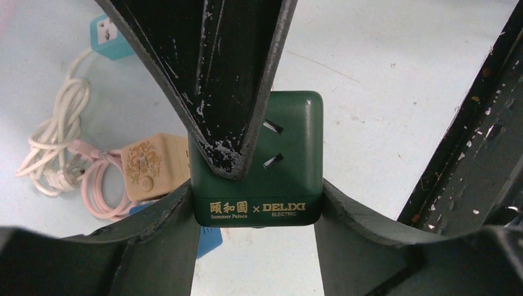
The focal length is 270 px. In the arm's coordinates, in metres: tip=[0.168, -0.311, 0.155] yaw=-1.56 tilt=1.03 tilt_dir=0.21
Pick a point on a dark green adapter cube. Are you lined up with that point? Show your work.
Dark green adapter cube: at (275, 198)
Where the gripper would land if lowered straight down: (303, 179)
Error right in the picture ≈ 0.019 m (measured in the arm's xy plane; from this camera angle, the point appears left of the landing spot)
Error up in the picture ≈ -0.008 m
Picture right, in the arm's axes = (cos(yaw), sin(yaw)) = (cos(-1.56), sin(-1.56)) = (0.011, -1.000)
Picture up, in the arm's axes = (-sin(yaw), cos(yaw)) = (1.000, 0.011)
Move = error right × picture right + error up × picture up = 0.019 × (0.011, -1.000) + (-0.008) × (1.000, 0.011) = (-0.008, -0.019) m
New position = tip + move = (0.168, -0.311) + (-0.008, -0.019) = (0.160, -0.330) m
Distance to move = √((-0.008)² + (-0.019)²) = 0.021 m
Lined up (within 0.02 m)? 0.021 ≥ 0.02, so no
